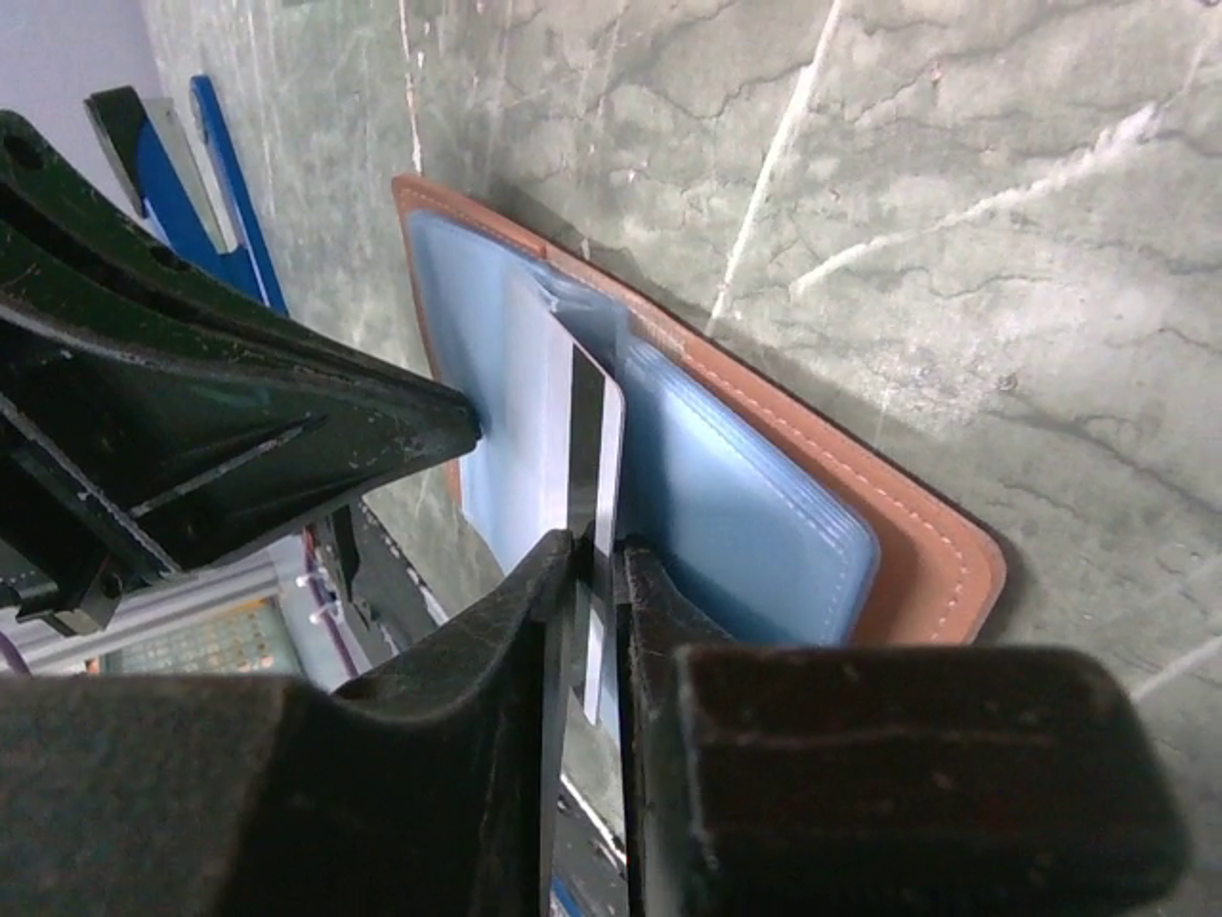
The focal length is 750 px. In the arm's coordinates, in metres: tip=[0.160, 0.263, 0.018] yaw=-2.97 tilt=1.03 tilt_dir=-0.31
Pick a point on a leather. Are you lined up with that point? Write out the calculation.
Leather: at (940, 581)
Where the gripper would land, going straight down: (609, 538)
Offset right in the image ≈ 0.064 m
Offset up in the image ≈ 0.025 m (measured parallel to the ground, though from here the point appears below the landing spot)
Image right, in the arm's axes = (cos(yaw), sin(yaw)) = (cos(-2.97), sin(-2.97)) = (-0.985, -0.171)
Image up, in the arm's axes = (-sin(yaw), cos(yaw)) = (0.171, -0.985)
Move = offset right × image right + offset up × image up = 0.064 × (-0.985, -0.171) + 0.025 × (0.171, -0.985) = (-0.059, -0.036) m
Target = tip + move = (0.160, 0.263) + (-0.059, -0.036) = (0.101, 0.227) m
Distance to move = √((-0.059)² + (-0.036)²) = 0.069 m
Lined up (within 0.02 m)? 0.069 ≥ 0.02, so no
